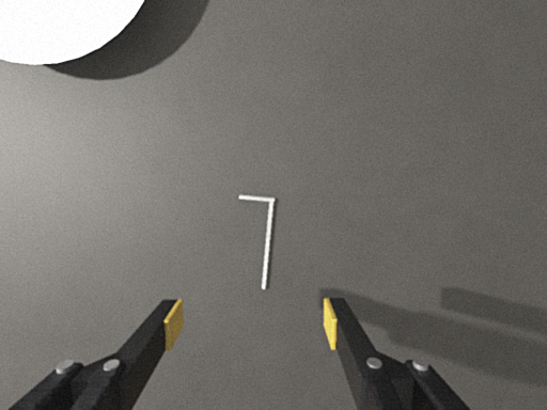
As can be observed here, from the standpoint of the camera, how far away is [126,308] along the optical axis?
222mm

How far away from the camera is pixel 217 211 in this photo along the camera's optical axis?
21.4 centimetres

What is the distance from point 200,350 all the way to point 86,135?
18.0cm

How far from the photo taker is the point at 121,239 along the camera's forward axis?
0.22 metres

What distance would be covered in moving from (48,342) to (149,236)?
116mm

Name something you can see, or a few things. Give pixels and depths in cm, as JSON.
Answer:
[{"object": "hex key", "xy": [268, 231], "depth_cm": 21.3}]

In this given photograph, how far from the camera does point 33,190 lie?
0.21m

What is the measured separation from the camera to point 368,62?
0.665 ft

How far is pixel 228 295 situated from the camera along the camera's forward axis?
0.22m

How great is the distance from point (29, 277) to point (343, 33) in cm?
28.7

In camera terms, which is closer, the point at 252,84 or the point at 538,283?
the point at 252,84

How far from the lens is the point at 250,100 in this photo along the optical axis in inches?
8.06

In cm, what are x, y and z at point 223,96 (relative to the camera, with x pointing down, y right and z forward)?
(-7.6, -3.5, 20.4)

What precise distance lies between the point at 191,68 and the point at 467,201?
219 millimetres

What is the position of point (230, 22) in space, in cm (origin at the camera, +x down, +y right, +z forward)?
(-12.3, -2.9, 19.8)

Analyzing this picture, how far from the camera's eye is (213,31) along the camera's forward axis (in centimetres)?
19.9

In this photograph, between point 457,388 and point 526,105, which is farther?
point 457,388
